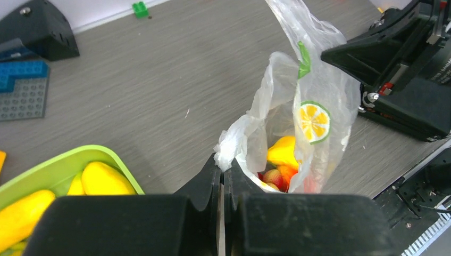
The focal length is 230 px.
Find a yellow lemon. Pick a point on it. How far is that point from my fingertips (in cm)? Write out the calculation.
Where the fingertips would meet: pixel (220, 157), depth ~ 14.9 cm
Yellow lemon: pixel (315, 116), depth ~ 32.4 cm
Ahead = object depth - fingertip depth = 32.4 - 14.9 = 17.5 cm
Right of the fingertips ~ 13.1 cm
Down from the fingertips ~ -3.6 cm
Distance = sqrt(ahead**2 + right**2 + down**2) = sqrt(17.5**2 + 13.1**2 + (-3.6)**2) = 22.2 cm
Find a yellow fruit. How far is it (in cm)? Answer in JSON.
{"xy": [103, 182], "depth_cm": 40.7}
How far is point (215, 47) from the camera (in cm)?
59.8
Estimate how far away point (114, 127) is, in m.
0.500
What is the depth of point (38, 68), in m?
0.505
